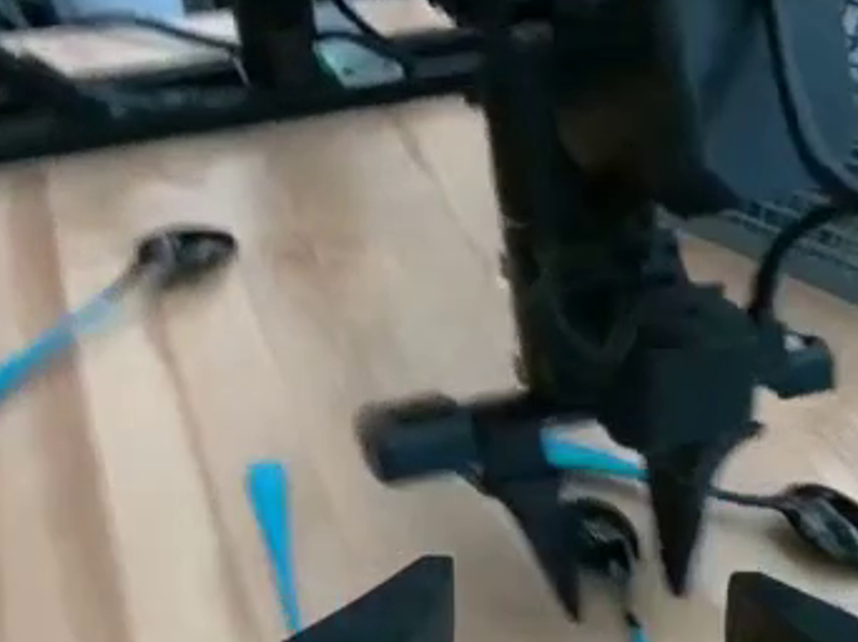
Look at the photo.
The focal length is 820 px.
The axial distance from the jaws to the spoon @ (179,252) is thirty-eight centimetres.
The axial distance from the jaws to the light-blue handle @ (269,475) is twenty-six centimetres.
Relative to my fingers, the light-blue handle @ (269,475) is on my left.
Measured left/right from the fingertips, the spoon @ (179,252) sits twenty-one centimetres to the left.
